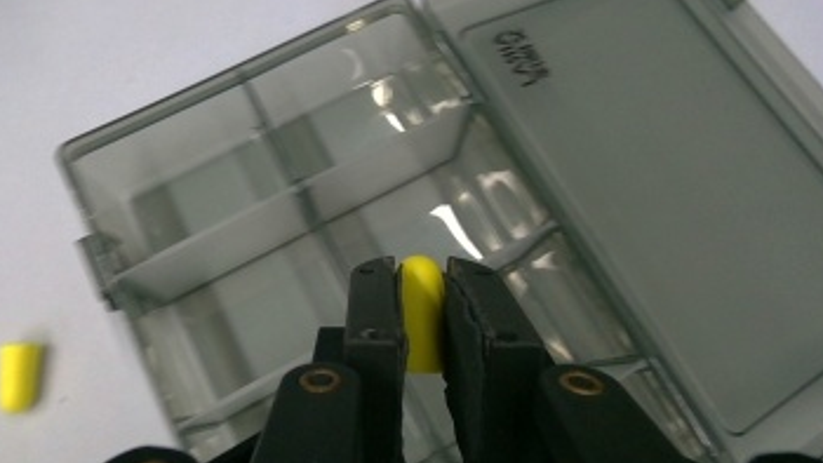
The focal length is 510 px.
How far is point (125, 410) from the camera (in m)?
0.184
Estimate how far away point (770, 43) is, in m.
0.213
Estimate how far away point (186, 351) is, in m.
0.189
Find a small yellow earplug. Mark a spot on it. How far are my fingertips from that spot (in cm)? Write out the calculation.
Where the fingertips would meet: pixel (408, 290), depth ≈ 11.2 cm
Small yellow earplug: pixel (22, 356), depth ≈ 17.9 cm
Ahead = object depth − fingertip depth = 17.9 − 11.2 = 6.7 cm
Right of the fingertips ≈ -13.1 cm
Down from the fingertips ≈ 2.7 cm
Distance = √(ahead² + right² + down²) = √(6.7² + (-13.1)² + 2.7²) = 15.0 cm
